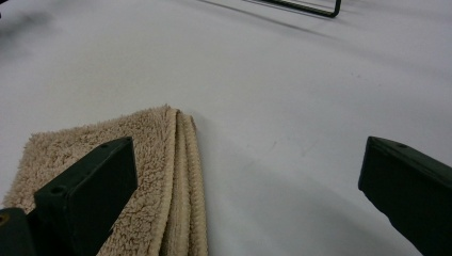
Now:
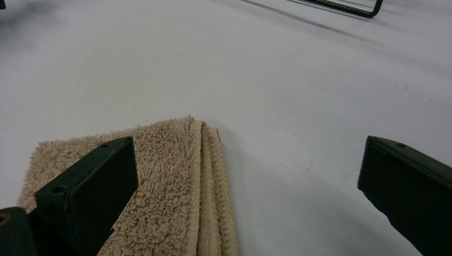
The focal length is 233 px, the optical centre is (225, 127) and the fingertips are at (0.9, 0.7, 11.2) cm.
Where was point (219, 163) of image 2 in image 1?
[192, 145]
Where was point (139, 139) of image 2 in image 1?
[121, 126]
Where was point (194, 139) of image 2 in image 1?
[169, 124]
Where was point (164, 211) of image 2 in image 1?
[141, 186]
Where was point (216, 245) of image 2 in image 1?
[186, 213]
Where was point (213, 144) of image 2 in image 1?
[187, 129]
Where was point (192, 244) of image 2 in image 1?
[164, 212]
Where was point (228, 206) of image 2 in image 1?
[199, 181]
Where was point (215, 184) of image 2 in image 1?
[188, 162]
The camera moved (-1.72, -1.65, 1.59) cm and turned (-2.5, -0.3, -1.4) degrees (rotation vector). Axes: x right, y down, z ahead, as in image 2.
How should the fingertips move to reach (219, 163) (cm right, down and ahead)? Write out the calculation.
Match in image 1: (192, 145)
Lens distortion: small
Without the rotation = (192, 145) rotated by (2.5, 0.3, 1.4) degrees = (193, 134)
Parallax in y = 134 − 163 = -29 px
Pixels from centre = 134 − 127 = 7 px
Depth = (focal length × move down − pixels from centre × move ahead) ÷ parallax = (233 × (-1.65) − 7 × 1.59) ÷ (-29) = (-384.45 − 11.13) ÷ (-29) = -395.58 ÷ (-29) = 13.6 cm
Right of the camera = (x − centre x) × depth ÷ focal length = (219 − 225) × 13.6 ÷ 233 = -0.4 cm
Down from the camera = (y − centre y) × depth ÷ focal length = (163 − 127) × 13.6 ÷ 233 = 2.1 cm
Offset = (right, down, depth) − fingertips = (-0.4, 2.1, 13.6) − (0.9, 0.7, 11.2) = (-1.3, 1.4, 2.4) cm
Would the fingertips close on that exact spot? no
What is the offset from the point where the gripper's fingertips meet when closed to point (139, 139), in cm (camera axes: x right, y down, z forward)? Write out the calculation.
Match in image 1: (121, 126)
Lens distortion: small
Without the rotation = (121, 126) rotated by (2.5, 0.3, 1.4) degrees = (122, 113)
Parallax in y = 113 − 139 = -26 px
Pixels from centre = 113 − 127 = -14 px
Depth = (focal length × move down − pixels from centre × move ahead) ÷ parallax = (233 × (-1.65) − (-14) × 1.59) ÷ (-26) = (-384.45 − (-22.26)) ÷ (-26) = -362.19 ÷ (-26) = 13.9 cm
Right of the camera = (x − centre x) × depth ÷ focal length = (139 − 225) × 13.9 ÷ 233 = -5.1 cm
Down from the camera = (y − centre y) × depth ÷ focal length = (139 − 127) × 13.9 ÷ 233 = 0.7 cm
Offset = (right, down, depth) − fingertips = (-5.1, 0.7, 13.9) − (0.9, 0.7, 11.2) = (-6.0, 0.0, 2.7) cm
Would the fingertips close on that exact spot? no
